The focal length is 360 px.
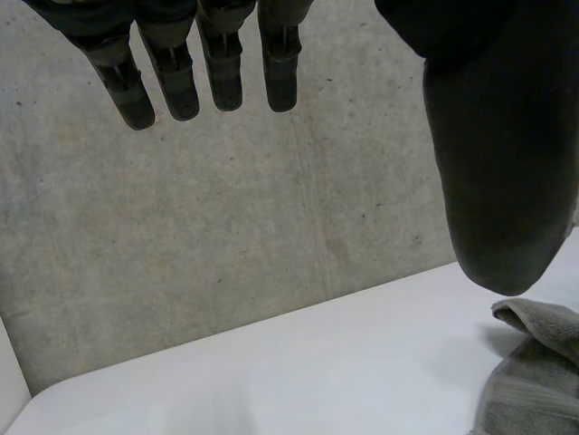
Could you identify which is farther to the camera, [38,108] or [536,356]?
[38,108]

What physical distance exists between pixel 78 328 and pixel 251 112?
0.493 metres

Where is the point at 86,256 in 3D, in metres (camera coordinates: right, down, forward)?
(-0.354, 0.063, 0.612)

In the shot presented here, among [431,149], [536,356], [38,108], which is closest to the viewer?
[536,356]

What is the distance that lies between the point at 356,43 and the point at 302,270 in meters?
0.451

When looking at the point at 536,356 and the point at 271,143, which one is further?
the point at 271,143

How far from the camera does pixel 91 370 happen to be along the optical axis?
2.089 ft

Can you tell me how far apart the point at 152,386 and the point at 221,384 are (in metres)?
0.118

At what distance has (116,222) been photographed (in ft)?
2.019

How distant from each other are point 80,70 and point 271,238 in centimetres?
42.9

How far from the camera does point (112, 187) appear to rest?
60.6cm

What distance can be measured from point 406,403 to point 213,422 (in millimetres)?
238

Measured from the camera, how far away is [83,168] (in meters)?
0.592

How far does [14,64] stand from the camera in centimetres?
54.8

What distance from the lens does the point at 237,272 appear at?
680 mm

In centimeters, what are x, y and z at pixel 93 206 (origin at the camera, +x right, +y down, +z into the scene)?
(-33.6, -2.5, 60.4)

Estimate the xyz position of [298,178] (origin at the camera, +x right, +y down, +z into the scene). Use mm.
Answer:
(16, -81, 683)

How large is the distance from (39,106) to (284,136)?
40.5cm

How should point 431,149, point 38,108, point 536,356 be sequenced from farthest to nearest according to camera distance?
point 431,149
point 38,108
point 536,356

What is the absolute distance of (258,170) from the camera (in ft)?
2.173

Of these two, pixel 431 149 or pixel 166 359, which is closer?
pixel 166 359

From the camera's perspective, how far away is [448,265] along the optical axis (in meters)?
0.785

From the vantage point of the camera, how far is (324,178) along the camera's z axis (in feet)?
2.282
